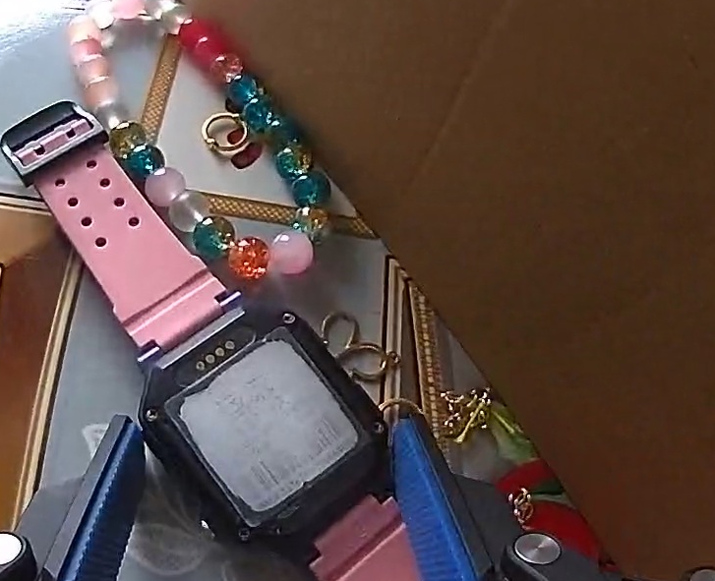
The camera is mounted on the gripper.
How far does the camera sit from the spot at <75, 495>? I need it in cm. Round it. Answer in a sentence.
Measured from the camera, the spot at <75, 495> is 9 cm away.

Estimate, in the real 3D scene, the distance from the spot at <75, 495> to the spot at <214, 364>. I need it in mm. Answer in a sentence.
From the spot at <75, 495> to the spot at <214, 364> it is 42 mm.

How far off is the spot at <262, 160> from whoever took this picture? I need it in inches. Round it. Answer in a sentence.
In camera coordinates, the spot at <262, 160> has a depth of 7 in.

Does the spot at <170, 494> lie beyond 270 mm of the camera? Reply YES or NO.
NO

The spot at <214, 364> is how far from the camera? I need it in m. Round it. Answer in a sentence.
The spot at <214, 364> sits 0.12 m from the camera.

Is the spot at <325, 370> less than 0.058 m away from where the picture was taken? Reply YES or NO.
NO

